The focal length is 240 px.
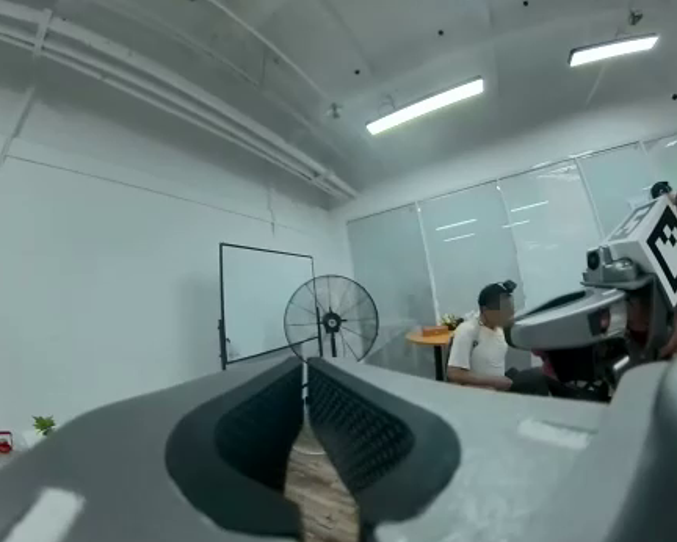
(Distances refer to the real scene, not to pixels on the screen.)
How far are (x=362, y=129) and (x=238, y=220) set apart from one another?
87.63 inches

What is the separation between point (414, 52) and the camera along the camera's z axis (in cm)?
188.7

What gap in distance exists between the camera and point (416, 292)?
294.5cm

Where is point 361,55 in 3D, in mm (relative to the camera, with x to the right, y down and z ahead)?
(322, -2202, 1878)

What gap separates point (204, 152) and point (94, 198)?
109.3cm

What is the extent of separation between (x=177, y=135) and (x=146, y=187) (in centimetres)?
62.1

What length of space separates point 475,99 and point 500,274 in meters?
2.243

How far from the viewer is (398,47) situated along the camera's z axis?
6.001ft

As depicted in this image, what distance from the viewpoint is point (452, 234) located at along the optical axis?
2738 mm

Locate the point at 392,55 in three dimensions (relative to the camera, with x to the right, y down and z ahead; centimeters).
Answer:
(67.2, -225.4, 192.5)

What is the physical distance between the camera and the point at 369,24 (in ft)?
5.109

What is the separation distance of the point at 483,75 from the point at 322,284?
312.8 centimetres

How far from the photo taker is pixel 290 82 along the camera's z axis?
6.970 feet

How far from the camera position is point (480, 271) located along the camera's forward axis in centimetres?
258.4

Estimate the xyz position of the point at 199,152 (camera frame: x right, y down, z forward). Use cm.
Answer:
(-125.4, -107.6, 175.1)

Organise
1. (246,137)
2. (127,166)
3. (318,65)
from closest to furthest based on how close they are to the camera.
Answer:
1. (127,166)
2. (246,137)
3. (318,65)

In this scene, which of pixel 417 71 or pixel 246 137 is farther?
pixel 417 71

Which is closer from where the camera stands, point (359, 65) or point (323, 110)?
point (359, 65)

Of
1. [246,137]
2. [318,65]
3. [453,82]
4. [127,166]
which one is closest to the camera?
[127,166]

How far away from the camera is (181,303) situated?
1.519 m

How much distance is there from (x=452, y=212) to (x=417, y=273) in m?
0.852

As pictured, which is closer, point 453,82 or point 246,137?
point 246,137

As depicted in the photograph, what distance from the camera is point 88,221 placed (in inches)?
38.25
